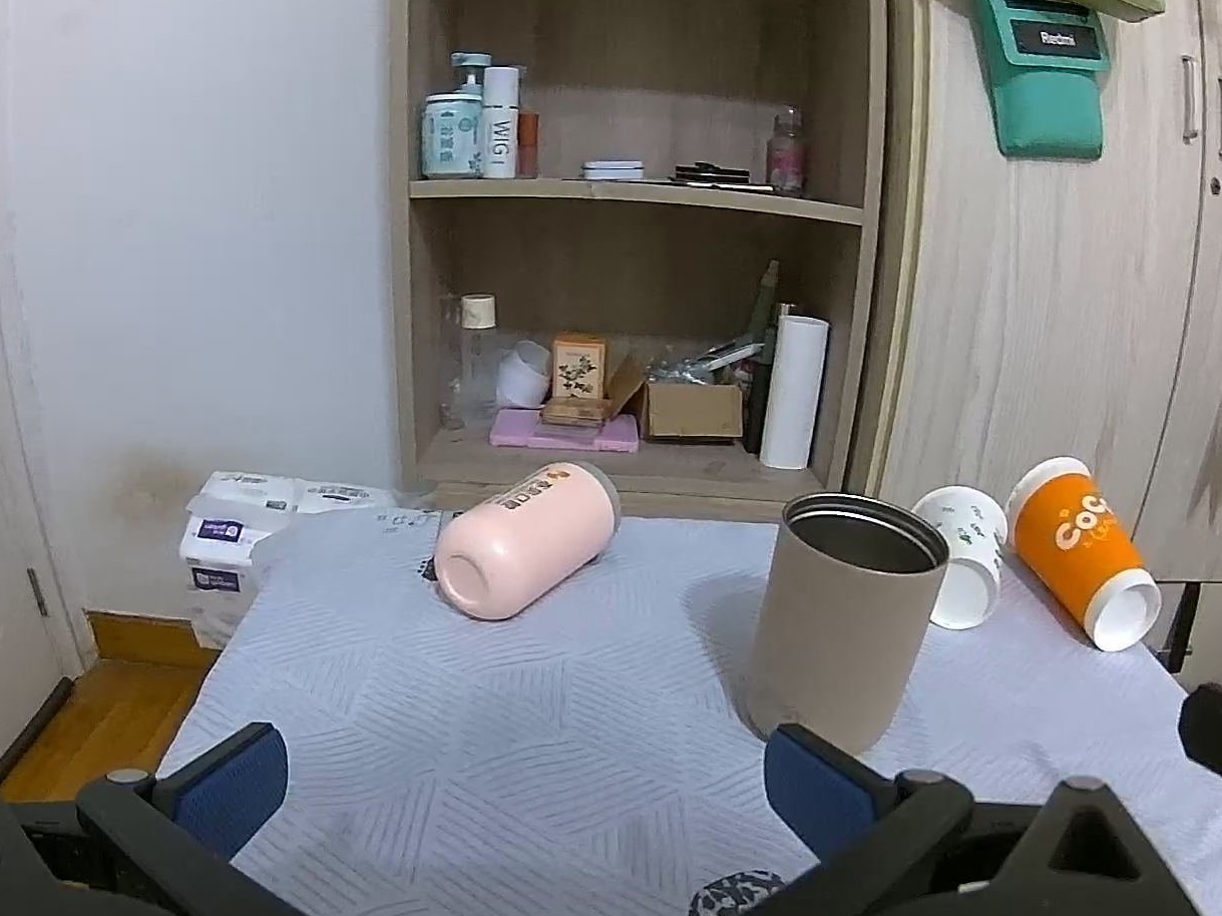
If the orange paper cup at (1068, 531) and the beige metal tumbler at (834, 567) were both pushed leftward across the camera's view, which of the beige metal tumbler at (834, 567) or the orange paper cup at (1068, 531) would be in the lead?
Answer:
the beige metal tumbler
If you swept your gaze across the photo from one side edge to the other, which edge, left or right, should you start from to reach the beige metal tumbler at (834, 567) as early as possible?
Answer:
right
To get the orange paper cup at (1068, 531) centred in the shot as soon as possible, should the camera turn right or left?
Answer:
right
If an editor dragged the two together until they overlapped, respecting occlusion by depth, which of the orange paper cup at (1068, 531) or the beige metal tumbler at (834, 567) would get covered?
Answer:
the orange paper cup
